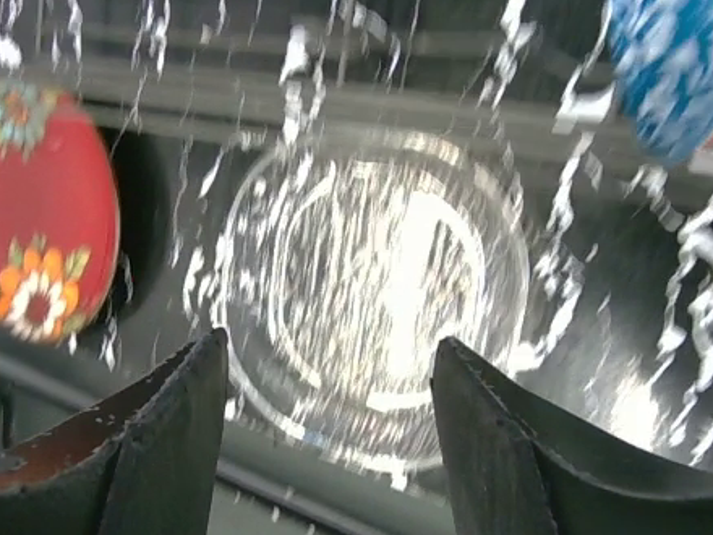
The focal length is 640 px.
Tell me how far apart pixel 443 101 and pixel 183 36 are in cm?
14.8

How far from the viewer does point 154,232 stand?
1.160ft

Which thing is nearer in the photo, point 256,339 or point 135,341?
point 256,339

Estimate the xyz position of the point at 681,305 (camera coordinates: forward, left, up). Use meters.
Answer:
(0.242, -0.122, -0.014)

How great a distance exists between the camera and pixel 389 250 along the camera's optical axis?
292 mm

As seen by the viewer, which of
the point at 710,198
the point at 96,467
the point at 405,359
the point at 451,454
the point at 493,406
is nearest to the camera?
the point at 96,467

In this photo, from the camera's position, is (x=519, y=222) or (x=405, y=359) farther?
(x=405, y=359)

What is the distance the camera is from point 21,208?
0.391 metres

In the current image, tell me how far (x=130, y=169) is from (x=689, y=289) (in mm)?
286

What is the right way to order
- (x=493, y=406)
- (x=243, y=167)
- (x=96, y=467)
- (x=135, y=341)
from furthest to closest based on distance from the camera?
(x=135, y=341) > (x=243, y=167) > (x=493, y=406) > (x=96, y=467)

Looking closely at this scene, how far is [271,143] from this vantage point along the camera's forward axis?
1.026 feet

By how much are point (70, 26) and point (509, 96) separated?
0.262 metres

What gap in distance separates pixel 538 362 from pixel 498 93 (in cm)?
11.3

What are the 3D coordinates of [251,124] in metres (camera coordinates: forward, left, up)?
(0.316, 0.052, 0.072)

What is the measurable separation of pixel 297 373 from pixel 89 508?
258 mm

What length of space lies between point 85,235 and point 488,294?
9.39 inches

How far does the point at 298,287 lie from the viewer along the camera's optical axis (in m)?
0.316

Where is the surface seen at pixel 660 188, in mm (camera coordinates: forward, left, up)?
(240, -113, 29)

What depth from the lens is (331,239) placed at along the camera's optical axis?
11.98 inches

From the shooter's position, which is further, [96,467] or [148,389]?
[148,389]

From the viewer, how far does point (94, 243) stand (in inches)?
14.34

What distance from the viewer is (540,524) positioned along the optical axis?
2.83 inches

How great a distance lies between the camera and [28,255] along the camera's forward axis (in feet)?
1.293
